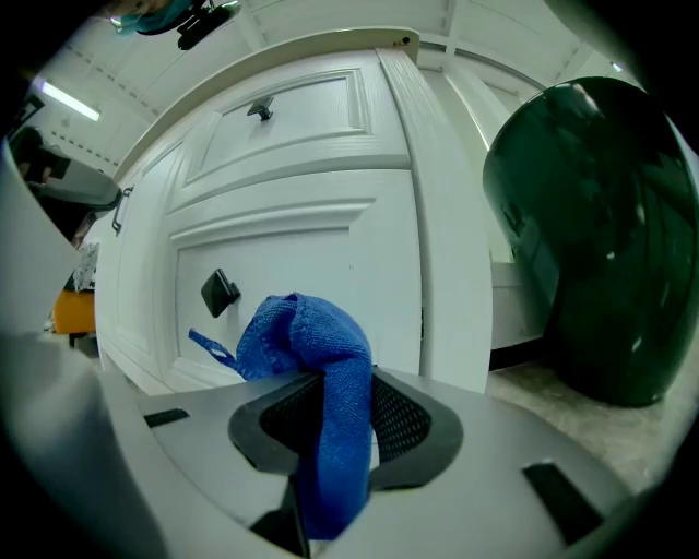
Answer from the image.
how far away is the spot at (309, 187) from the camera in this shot 11.0 centimeters
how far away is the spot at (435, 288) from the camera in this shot 10.0 centimeters
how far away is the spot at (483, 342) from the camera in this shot 9.5 centimeters
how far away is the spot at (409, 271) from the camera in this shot 10.2 centimeters
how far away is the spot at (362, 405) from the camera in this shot 8.8 centimeters
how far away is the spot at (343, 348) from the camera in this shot 8.7 centimeters
